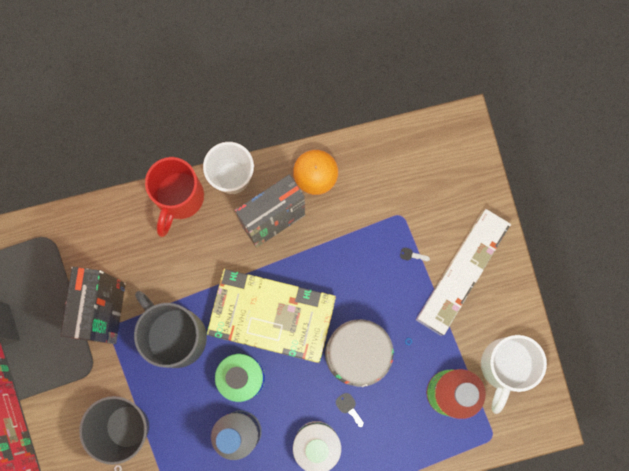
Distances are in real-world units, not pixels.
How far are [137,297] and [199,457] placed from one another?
0.254 metres

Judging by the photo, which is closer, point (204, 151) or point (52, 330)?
point (52, 330)

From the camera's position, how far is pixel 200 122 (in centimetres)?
225.2

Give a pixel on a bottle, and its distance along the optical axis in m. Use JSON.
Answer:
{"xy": [456, 393], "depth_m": 1.323}

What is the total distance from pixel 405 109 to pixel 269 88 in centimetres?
30.2

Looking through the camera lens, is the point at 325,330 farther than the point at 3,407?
Yes

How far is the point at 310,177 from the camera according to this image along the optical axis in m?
1.485

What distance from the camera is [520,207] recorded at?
2.229 m

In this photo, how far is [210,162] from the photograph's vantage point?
1.484m

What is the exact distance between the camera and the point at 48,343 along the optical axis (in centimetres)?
149.9

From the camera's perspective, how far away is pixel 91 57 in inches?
89.44

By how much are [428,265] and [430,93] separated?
0.823 m

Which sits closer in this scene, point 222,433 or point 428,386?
point 222,433

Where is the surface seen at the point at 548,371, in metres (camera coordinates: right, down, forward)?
(0.342, 0.199, 1.506)

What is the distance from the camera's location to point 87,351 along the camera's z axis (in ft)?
4.912

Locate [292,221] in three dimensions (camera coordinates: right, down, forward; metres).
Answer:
(-0.032, -0.020, 1.514)

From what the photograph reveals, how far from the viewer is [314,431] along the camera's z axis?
4.506 feet

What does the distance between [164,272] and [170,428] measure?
0.745 ft
